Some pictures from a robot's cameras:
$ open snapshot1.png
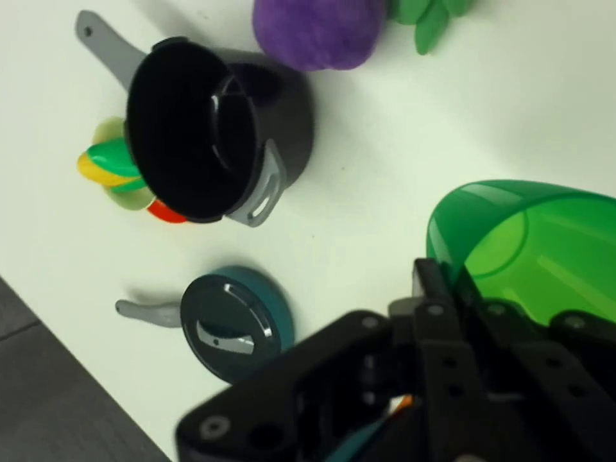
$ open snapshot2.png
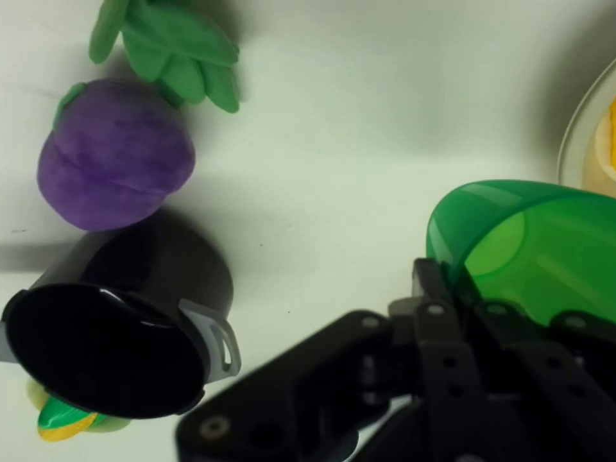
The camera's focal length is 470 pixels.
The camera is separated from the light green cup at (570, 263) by 7.4 in.
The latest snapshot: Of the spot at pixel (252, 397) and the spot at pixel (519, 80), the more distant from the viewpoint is the spot at pixel (519, 80).
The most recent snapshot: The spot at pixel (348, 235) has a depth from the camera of 12.8 in.
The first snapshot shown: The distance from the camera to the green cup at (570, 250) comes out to 7.3 in.
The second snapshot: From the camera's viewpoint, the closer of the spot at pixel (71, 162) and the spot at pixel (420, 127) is the spot at pixel (71, 162).
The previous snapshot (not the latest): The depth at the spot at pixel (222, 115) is 15.5 in.
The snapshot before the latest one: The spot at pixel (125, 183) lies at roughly 16.3 in from the camera.
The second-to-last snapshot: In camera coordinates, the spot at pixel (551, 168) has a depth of 11.3 in.
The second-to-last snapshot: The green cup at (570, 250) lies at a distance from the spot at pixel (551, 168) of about 4.7 in.
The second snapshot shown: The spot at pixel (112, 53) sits 10.3 in from the camera.
